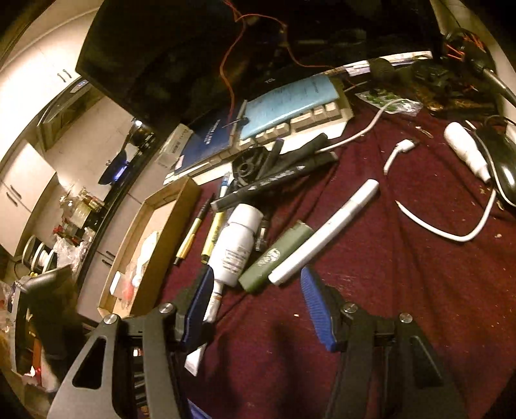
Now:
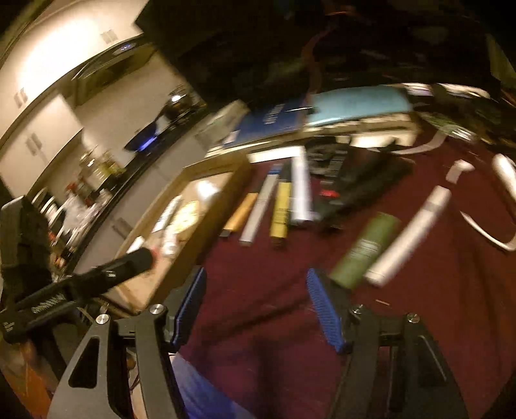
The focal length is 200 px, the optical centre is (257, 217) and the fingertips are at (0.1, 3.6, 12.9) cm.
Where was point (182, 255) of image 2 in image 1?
[144, 286]
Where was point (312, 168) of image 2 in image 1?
[239, 185]
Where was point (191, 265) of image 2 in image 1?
[157, 292]
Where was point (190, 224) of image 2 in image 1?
[152, 255]
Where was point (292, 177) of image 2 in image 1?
[223, 197]
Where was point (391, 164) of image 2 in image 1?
[309, 166]
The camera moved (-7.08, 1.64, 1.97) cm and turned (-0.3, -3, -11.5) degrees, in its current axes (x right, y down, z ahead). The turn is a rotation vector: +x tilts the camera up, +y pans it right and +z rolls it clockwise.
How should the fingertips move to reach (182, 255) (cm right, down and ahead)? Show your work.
In image 1: (144, 286)
Lens distortion: too large to triangulate
Depth by eye ≈ 22.6 cm
Right of the camera ≈ -9.1 cm
Down from the camera ≈ 4.7 cm
Offset = (right, down, depth) - fingertips = (-9.1, 4.7, 22.6) - (0.1, 3.6, 12.9) = (-9.2, 1.1, 9.7) cm
Would the fingertips close on that exact spot? no
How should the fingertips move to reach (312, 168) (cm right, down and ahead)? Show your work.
In image 1: (239, 185)
Lens distortion: small
Corrected for the turn = (239, 185) rotated by (0.3, 3, 11.5) degrees = (256, 182)
Parallax in x = 256 - 312 = -56 px
Pixels from centre = 256 - 257 = -1 px
Depth = (focal length × move right - pixels from centre × move ahead) / parallax = (200 × (-7.08) - (-1) × 1.97) / (-56) = (-1416 - (-1.97)) / (-56) = -1414.03 / (-56) = 25.3 cm
Right of the camera ≈ 7.3 cm
Down from the camera ≈ -6.5 cm
Offset = (right, down, depth) - fingertips = (7.3, -6.5, 25.3) - (0.1, 3.6, 12.9) = (7.2, -10.1, 12.4) cm
Would the fingertips close on that exact spot? no
